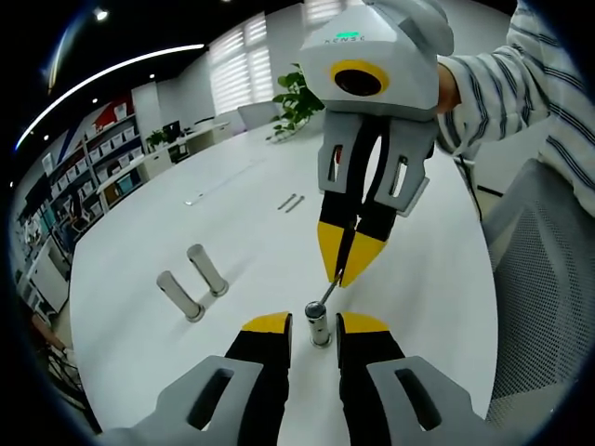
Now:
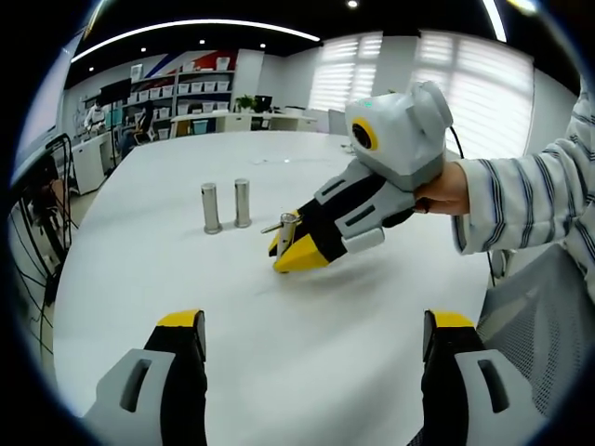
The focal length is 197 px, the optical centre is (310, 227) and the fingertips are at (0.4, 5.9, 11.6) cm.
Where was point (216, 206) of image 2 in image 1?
[182, 291]
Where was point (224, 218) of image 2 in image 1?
[198, 295]
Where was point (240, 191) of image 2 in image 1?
[198, 261]
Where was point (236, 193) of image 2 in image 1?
[195, 265]
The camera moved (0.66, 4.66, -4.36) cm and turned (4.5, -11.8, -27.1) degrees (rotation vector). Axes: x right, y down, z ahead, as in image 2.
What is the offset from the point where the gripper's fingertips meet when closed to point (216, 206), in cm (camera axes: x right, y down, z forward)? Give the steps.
Same point in image 1: (182, 291)
Lens distortion: large, but it has little effect on this depth
Without the rotation = (182, 291) rotated by (-4.5, 11.8, 27.1) degrees = (215, 249)
Disparity in y = 249 - 206 = 43 px
Pixels from centre = 249 - 227 = 22 px
Depth = (focal length × move down - pixels from centre × move ahead) / disparity = (197 × 4.66 - 22 × (-4.36)) / 43 = (918.02 - (-95.92)) / 43 = 1013.94 / 43 = 23.6 cm
Right of the camera ≈ -12.5 cm
Down from the camera ≈ -2.7 cm
From the fingertips = (right, down, depth) - fingertips = (-12.5, -2.7, 23.6) - (0.4, 5.9, 11.6) = (-12.9, -8.6, 12.0) cm
Between the fingers? no
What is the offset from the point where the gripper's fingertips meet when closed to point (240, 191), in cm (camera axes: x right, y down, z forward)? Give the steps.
Same point in image 1: (198, 261)
Lens distortion: large, but it has little effect on this depth
Without the rotation = (198, 261) rotated by (-4.5, 11.8, 27.1) degrees = (239, 231)
Disparity in y = 231 - 191 = 40 px
Pixels from centre = 231 - 227 = 4 px
Depth = (focal length × move down - pixels from centre × move ahead) / disparity = (197 × 4.66 - 4 × (-4.36)) / 40 = (918.02 - (-17.44)) / 40 = 935.46 / 40 = 23.4 cm
Right of the camera ≈ -8.9 cm
Down from the camera ≈ -4.5 cm
From the fingertips = (right, down, depth) - fingertips = (-8.9, -4.5, 23.4) - (0.4, 5.9, 11.6) = (-9.3, -10.4, 11.8) cm
Between the fingers? no
